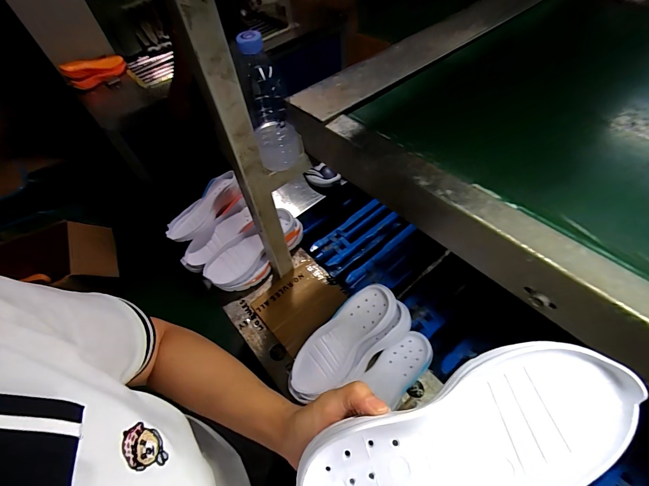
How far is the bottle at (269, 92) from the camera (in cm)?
47.2
